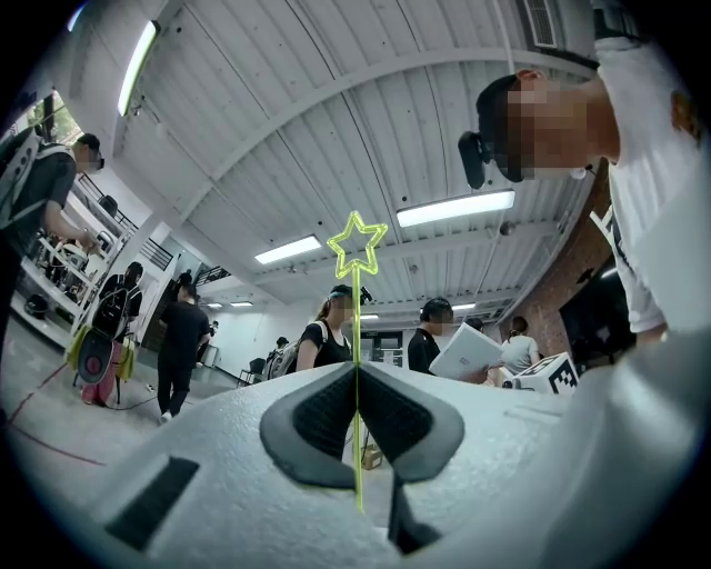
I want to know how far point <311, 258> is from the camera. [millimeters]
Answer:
Approx. 2970 millimeters.
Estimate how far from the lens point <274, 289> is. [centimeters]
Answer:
Approx. 417.1 centimeters.
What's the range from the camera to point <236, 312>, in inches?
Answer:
Approx. 193.6 inches.
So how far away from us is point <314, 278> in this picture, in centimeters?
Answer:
Approx. 350.8 centimeters.
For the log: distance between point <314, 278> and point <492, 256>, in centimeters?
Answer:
Approx. 333.6 centimeters.
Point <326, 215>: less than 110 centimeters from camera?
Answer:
No.
